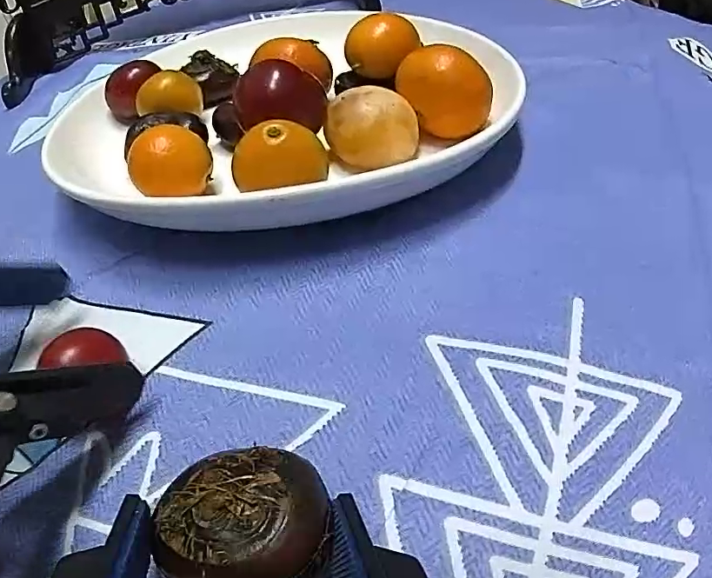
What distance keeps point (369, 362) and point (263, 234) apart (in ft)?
0.26

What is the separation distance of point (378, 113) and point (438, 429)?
134 millimetres

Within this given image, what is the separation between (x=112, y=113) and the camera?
29.6 centimetres

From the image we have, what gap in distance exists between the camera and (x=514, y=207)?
8.60 inches

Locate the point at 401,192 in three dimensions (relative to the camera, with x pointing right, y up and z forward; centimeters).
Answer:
(1.7, 3.6, 19.7)

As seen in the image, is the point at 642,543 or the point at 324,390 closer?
the point at 642,543

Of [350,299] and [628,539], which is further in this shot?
[350,299]

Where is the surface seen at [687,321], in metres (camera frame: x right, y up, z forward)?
(0.122, -0.006, 0.168)

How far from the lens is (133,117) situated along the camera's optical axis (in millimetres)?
298

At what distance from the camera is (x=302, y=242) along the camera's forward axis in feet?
0.69

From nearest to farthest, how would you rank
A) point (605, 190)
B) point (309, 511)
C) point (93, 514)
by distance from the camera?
point (309, 511)
point (93, 514)
point (605, 190)

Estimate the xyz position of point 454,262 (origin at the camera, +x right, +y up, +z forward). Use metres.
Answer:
(0.036, 0.010, 0.196)

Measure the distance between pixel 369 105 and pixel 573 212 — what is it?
0.10m

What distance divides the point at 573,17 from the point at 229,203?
43.6cm

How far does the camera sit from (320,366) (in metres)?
0.17

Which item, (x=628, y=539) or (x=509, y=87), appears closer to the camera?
(x=628, y=539)

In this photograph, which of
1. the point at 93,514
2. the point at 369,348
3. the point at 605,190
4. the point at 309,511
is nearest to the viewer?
the point at 309,511

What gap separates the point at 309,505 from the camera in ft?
0.34

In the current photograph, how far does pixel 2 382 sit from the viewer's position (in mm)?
112

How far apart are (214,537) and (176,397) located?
7.3cm

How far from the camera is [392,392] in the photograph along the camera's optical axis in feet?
0.51

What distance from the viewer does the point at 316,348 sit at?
172mm

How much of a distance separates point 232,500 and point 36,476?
86mm
